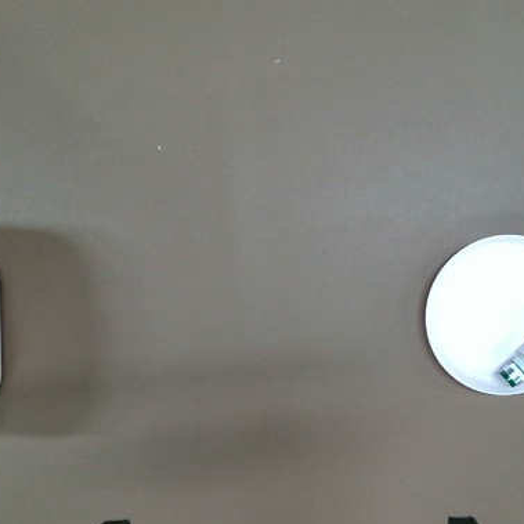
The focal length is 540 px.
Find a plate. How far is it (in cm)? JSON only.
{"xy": [508, 289], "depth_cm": 62.4}
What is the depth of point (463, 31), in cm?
59.4
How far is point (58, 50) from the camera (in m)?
0.61
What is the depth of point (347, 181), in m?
0.62
